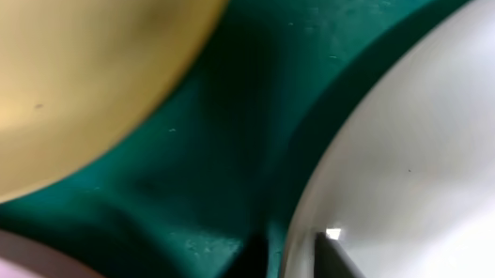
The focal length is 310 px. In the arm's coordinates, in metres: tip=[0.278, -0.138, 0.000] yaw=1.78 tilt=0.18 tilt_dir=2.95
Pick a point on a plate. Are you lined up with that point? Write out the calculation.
Plate: at (97, 40)
Where the gripper would land: (286, 241)
Error right in the image ≈ -0.049 m
Error up in the image ≈ 0.060 m
Image right, in the arm's axes = (cos(yaw), sin(yaw)) = (cos(1.78), sin(1.78)) = (-0.208, 0.978)
Image up, in the arm's axes = (-sin(yaw), cos(yaw)) = (-0.978, -0.208)
Move = error right × image right + error up × image up = -0.049 × (-0.208, 0.978) + 0.060 × (-0.978, -0.208) = (-0.048, -0.060) m
New position = tip + move = (0.278, -0.138) + (-0.048, -0.060) = (0.230, -0.198) m
Distance to move = √((-0.048)² + (-0.060)²) = 0.077 m
Lined up (within 0.02 m)? 0.077 ≥ 0.02, so no
